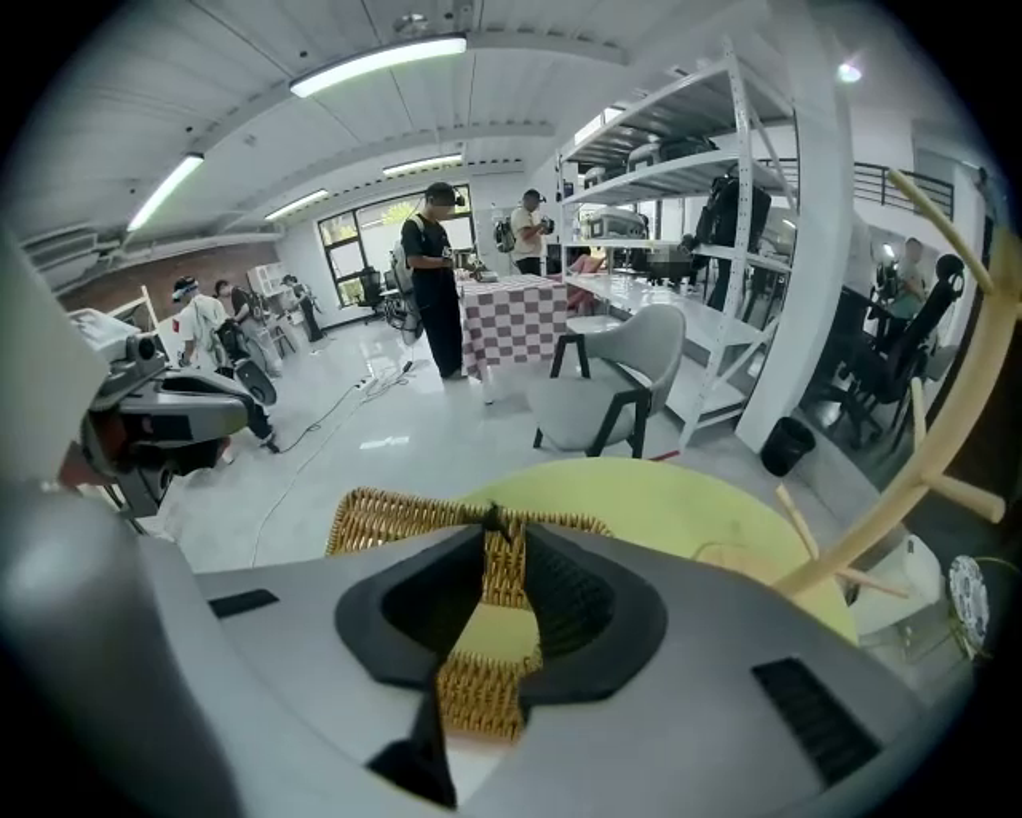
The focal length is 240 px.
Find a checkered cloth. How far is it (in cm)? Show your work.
Pixel: (513, 320)
Opposite edges: (464, 326), (566, 323)
Apparent size = √((566 - 464)² + (326 - 323)²) = 102 px
True size ≈ 63.9 cm
Depth = focal length · true size / apparent size = 240 · 63.9 / 102 = 150.4 cm
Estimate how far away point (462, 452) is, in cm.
141.0
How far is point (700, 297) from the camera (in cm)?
314.6
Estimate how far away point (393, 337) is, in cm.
350.2
